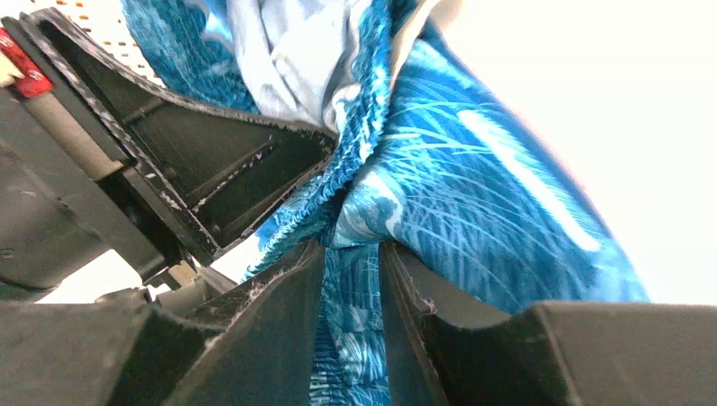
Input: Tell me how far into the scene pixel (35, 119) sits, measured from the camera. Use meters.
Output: around 0.107 meters
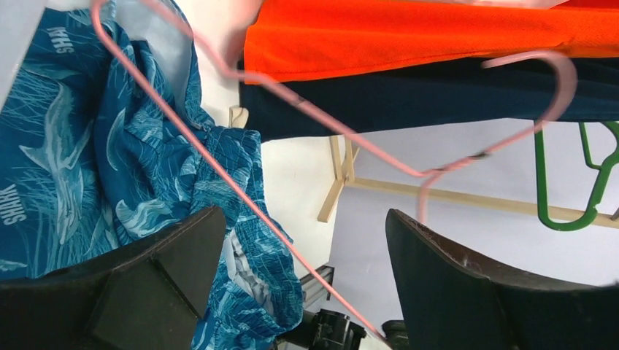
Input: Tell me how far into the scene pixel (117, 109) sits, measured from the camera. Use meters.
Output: around 0.181 meters
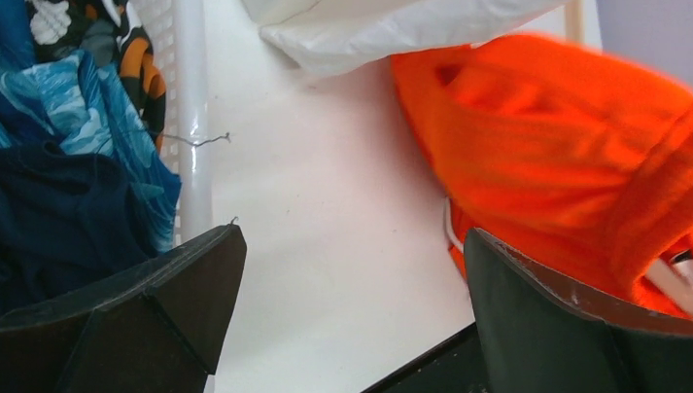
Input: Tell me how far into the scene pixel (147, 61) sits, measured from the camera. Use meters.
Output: around 0.235 meters
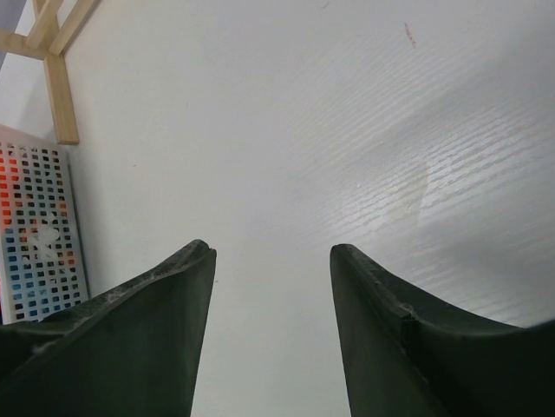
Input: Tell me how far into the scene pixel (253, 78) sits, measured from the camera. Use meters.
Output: around 0.289 meters
